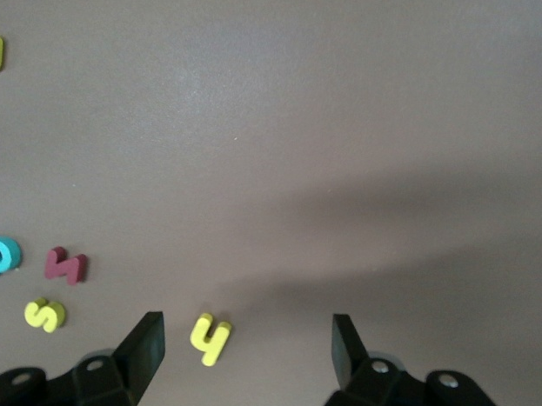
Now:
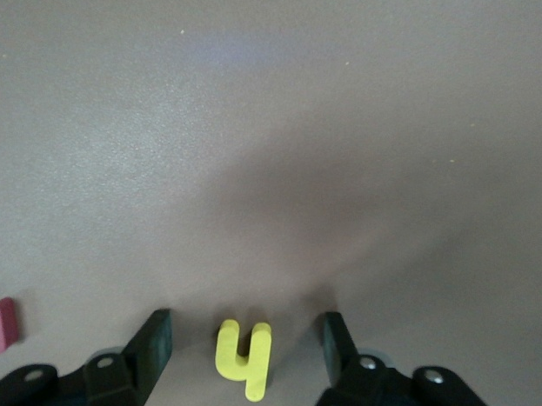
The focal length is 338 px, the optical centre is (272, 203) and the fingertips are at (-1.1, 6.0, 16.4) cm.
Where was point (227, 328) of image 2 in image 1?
[204, 318]
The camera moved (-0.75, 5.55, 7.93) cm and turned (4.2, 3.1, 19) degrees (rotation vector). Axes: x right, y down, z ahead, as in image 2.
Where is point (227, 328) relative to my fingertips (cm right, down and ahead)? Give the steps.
Same point in image 1: (204, 318)
Lens distortion: small
With the camera's turn undone = (204, 318) rotated by (-4.2, -3.1, -19) degrees = (230, 367)
Shift in y = 367 - 328 = 39 px
Pixels from centre = 367 - 203 = 164 px
Depth = (focal length * move down - pixels from centre * move ahead) / shift = (338 * 5.55 - 164 * 7.93) / 39 = (1875.9 - 1300.52) / 39 = 575.38 / 39 = 14.8 cm
Right of the camera = (x - centre x) * depth / focal length = (227 - 272) * 14.8 / 338 = -2.0 cm
Down from the camera = (y - centre y) * depth / focal length = (328 - 203) * 14.8 / 338 = 5.5 cm
Offset = (right, down, depth) - fingertips = (-2.0, 5.5, 14.8) - (-1.1, 6.0, 16.4) = (-0.9, -0.5, -1.6) cm
If I closed now, would that point be between the fingertips? yes
